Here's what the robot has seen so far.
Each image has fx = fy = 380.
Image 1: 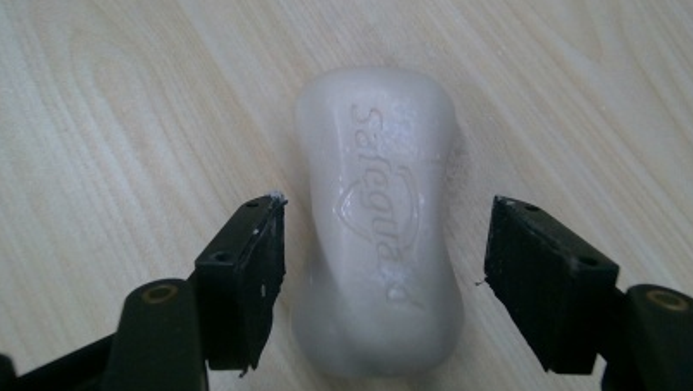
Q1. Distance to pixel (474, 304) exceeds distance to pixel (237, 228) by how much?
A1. 1.9 inches.

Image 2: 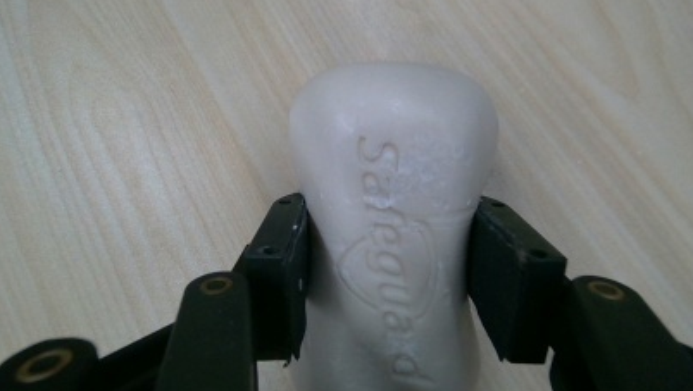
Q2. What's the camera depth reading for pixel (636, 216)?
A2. 4.9 inches.

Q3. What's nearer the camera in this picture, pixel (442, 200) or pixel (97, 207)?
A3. Pixel (442, 200).

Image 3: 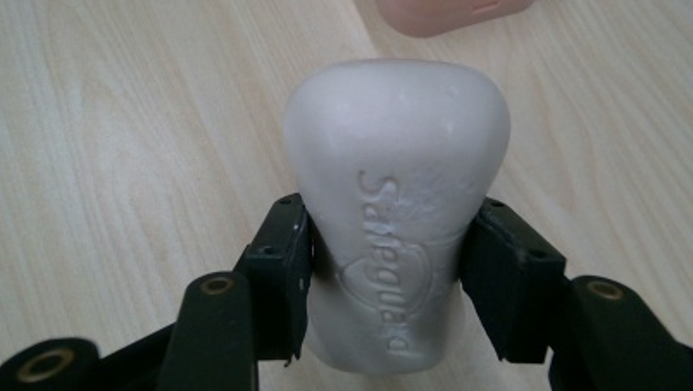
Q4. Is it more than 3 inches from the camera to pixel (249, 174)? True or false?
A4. True.

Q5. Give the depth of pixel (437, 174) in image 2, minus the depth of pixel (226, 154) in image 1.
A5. -2.4 inches.

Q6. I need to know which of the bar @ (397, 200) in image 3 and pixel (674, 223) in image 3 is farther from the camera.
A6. Pixel (674, 223) in image 3.

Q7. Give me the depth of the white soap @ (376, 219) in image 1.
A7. 3.9 inches.

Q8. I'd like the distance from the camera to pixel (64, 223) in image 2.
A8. 4.7 inches.

